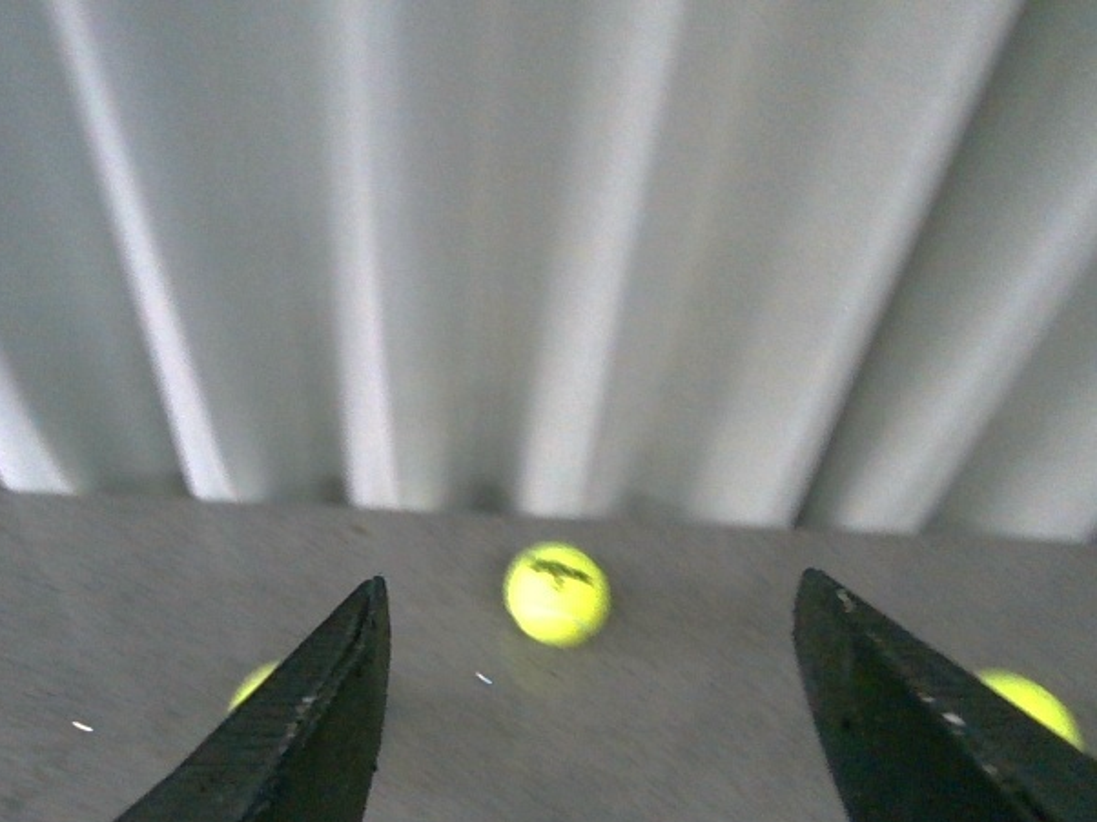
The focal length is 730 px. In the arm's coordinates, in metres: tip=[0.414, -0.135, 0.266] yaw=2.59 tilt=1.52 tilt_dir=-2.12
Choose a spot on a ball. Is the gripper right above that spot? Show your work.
Ball: pixel (556, 591)
Where the gripper would land: below the image
Offset right in the image: about 0.060 m
Offset up in the image: about 0.293 m
Image right, in the arm's axes = (cos(yaw), sin(yaw)) = (cos(2.59), sin(2.59)) = (-0.852, 0.524)
Image up, in the arm's axes = (-sin(yaw), cos(yaw)) = (-0.524, -0.852)
Move = offset right * image right + offset up * image up = 0.060 * (-0.852, 0.524) + 0.293 * (-0.524, -0.852) = (-0.205, -0.218) m
Goal = tip + move = (0.414, -0.135) + (-0.205, -0.218) = (0.209, -0.353) m
Distance to move = sqrt((-0.205)^2 + (-0.218)^2) = 0.299 m
Lined up (within 0.02 m)? 0.299 >= 0.02, so no
